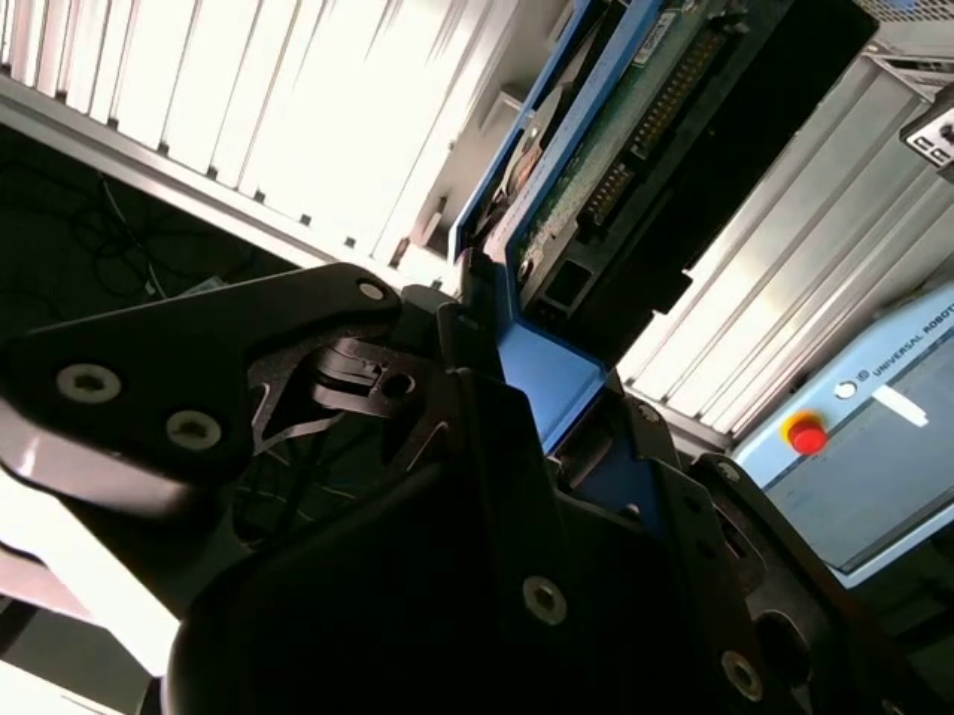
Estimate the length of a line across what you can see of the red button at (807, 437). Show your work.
Actual span: about 3.0 cm
Edges: (797, 422), (817, 452)
Span in pixels = sqrt((817 - 797)^2 + (452 - 422)^2) = 36 px
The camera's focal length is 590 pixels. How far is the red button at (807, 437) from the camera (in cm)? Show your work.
Depth = focal length * actual span / span in pixels = 590 * 3.0 / 36 = 49.2 cm
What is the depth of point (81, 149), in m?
0.455
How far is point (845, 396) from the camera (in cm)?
50.1
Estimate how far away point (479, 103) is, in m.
0.424
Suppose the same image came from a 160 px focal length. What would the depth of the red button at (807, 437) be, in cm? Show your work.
Depth = focal length * actual span / span in pixels = 160 * 3.0 / 36 = 13.3 cm
